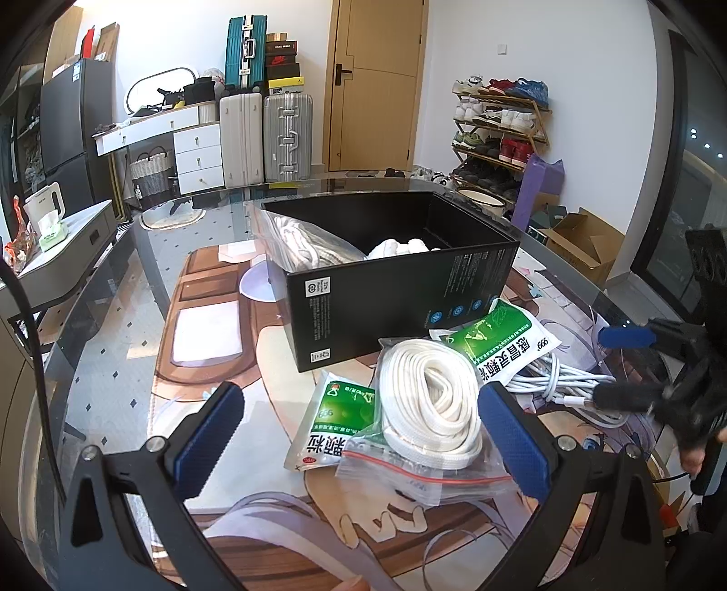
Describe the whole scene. A glass table with a colorful illustrated covering holds an open black box, green and white packets, a clear bag of coiled white cord and a loose white cable bundle. Black gripper jaws with blue pads reach in from the bottom, and another similar gripper is at the right. Behind the table are suitcases, a white desk with drawers, a wooden door and a rack full of shoes.
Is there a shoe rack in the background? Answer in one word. Yes
distance from camera to the black box at pixel (x=400, y=291)? 16.5 cm, roughly.
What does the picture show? A gripper's view of a table with an open black box, green and white packets and bundles of white cord in a room with suitcases and a shoe rack.
